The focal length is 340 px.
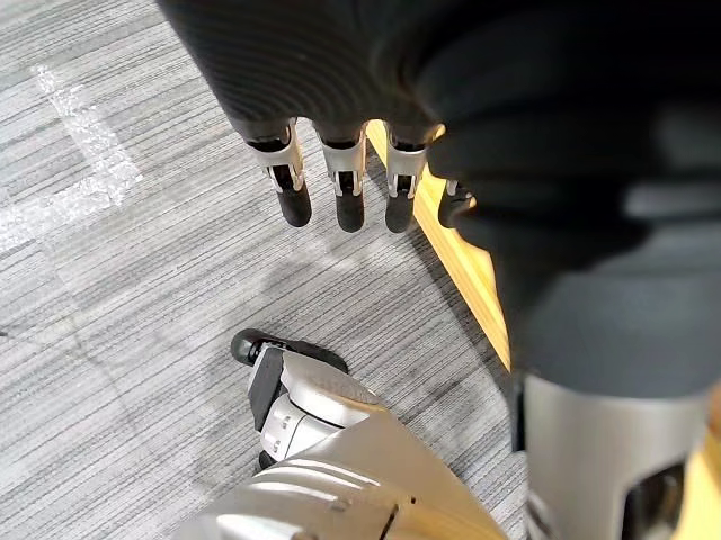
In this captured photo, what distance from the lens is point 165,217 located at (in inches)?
21.40

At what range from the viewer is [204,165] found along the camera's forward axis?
1.850 ft

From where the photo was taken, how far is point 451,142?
0.062 m

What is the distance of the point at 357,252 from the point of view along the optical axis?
23.18 inches

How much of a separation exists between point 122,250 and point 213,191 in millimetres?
164

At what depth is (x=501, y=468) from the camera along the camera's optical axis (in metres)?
0.581

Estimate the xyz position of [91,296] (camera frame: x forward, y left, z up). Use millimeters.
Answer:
(514, 423, -23)

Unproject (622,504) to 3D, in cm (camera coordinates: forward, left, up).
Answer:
(6.2, -4.6, -4.1)

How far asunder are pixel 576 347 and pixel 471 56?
0.162 ft

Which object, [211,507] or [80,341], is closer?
[211,507]

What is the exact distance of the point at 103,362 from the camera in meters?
0.505

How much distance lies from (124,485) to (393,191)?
23.86 inches

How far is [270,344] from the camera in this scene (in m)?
0.503

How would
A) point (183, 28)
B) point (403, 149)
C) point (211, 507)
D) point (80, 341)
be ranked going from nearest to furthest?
point (183, 28) → point (403, 149) → point (211, 507) → point (80, 341)

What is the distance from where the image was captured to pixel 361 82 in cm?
7.1

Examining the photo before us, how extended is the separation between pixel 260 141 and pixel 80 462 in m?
0.622

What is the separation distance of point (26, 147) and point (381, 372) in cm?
66.1

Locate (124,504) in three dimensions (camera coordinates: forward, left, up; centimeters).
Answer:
(49.5, 36.1, -32.7)

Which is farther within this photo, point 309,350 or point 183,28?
point 309,350

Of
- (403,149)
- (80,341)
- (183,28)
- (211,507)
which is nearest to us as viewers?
(183,28)

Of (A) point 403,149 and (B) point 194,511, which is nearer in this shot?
(A) point 403,149

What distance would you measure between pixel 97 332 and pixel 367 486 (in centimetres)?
53.0

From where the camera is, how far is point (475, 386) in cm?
59.3
